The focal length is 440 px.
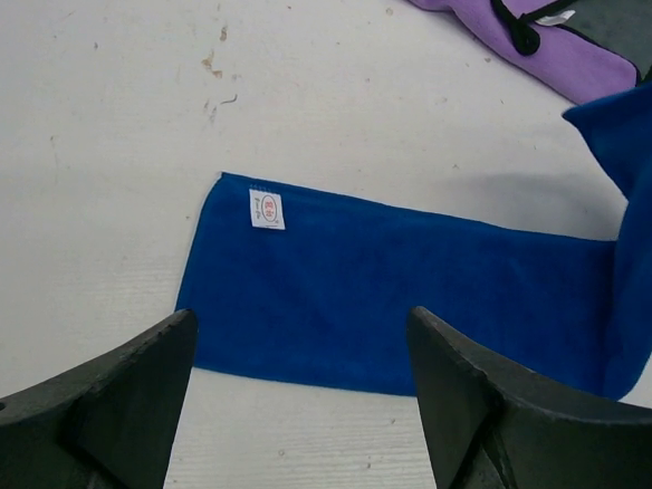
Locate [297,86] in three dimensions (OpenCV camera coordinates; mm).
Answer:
(-25, -140, 384)

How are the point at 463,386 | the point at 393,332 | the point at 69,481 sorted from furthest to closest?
the point at 393,332
the point at 463,386
the point at 69,481

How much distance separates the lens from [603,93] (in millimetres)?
426

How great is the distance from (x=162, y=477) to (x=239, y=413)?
0.208 metres

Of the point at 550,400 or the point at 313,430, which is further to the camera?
the point at 313,430

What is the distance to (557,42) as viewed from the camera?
1.402ft

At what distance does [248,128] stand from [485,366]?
31.7 cm

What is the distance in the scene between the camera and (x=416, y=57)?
0.413 meters

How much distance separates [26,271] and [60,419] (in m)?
0.298

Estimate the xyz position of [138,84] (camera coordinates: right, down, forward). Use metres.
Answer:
(-0.156, -0.134, 0.360)

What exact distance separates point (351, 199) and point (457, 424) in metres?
0.277

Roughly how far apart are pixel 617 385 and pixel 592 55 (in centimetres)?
31.9

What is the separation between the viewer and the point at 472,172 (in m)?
0.391

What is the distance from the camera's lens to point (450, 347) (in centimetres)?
10.4

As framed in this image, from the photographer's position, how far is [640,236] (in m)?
0.302

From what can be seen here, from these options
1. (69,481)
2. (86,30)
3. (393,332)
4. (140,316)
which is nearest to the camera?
(69,481)

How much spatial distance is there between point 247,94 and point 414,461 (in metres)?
0.325

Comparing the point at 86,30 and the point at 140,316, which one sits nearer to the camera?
the point at 140,316

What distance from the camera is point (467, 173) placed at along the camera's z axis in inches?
15.37

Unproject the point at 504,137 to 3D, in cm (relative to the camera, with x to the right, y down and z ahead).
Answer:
(16.7, -10.0, 40.6)

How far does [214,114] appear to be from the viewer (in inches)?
14.36

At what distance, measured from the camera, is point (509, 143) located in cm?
40.5

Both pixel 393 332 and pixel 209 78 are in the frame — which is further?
pixel 209 78
